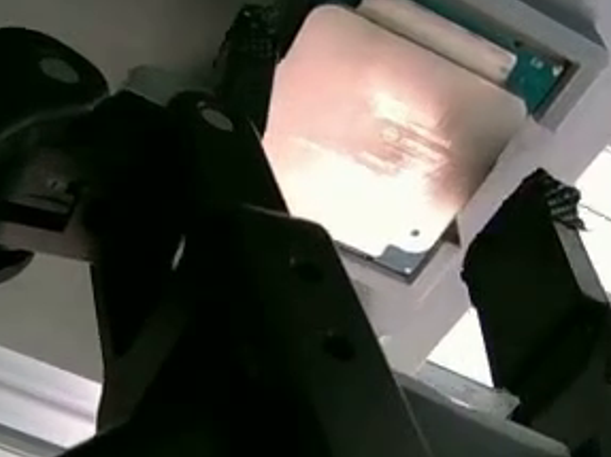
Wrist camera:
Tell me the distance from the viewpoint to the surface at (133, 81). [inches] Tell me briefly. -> Relative to the camera, the surface at (133, 81) sits at a depth of 4.7 inches.
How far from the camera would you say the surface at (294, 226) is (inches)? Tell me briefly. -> The estimated depth of the surface at (294, 226) from the camera is 3.7 inches.
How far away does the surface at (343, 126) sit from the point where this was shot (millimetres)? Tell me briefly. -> The distance from the camera to the surface at (343, 126) is 149 millimetres.
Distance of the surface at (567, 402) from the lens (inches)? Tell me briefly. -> Relative to the camera, the surface at (567, 402) sits at a depth of 4.3 inches.
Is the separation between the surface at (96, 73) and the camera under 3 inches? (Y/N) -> N
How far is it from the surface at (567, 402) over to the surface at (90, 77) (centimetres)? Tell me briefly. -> The surface at (567, 402) and the surface at (90, 77) sit about 7.3 centimetres from each other.
